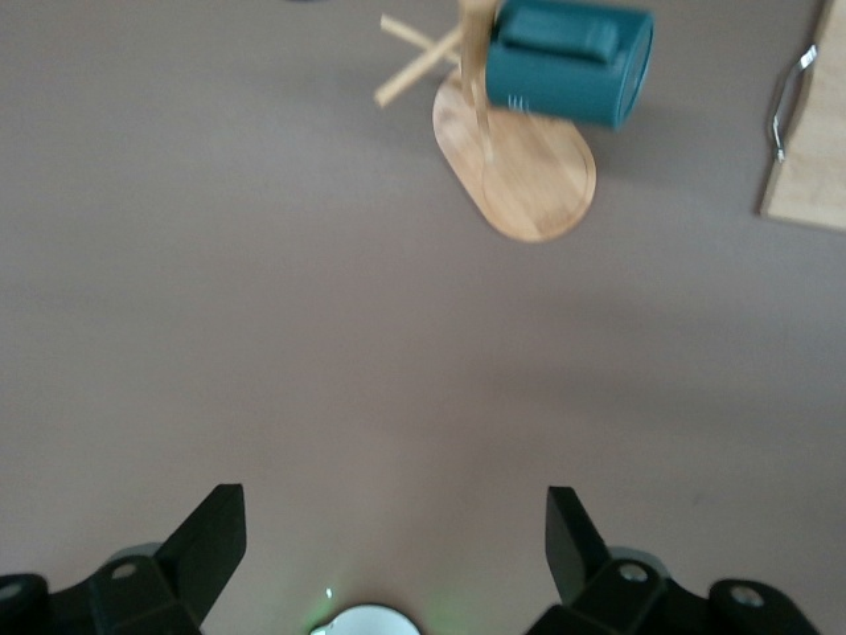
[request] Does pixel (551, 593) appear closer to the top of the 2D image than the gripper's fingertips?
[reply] no
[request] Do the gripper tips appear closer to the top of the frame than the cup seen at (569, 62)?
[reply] no
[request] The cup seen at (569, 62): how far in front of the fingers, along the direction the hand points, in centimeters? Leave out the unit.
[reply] 20.8
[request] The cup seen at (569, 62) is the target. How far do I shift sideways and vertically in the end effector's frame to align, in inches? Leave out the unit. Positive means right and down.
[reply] (4.2, -8.8)
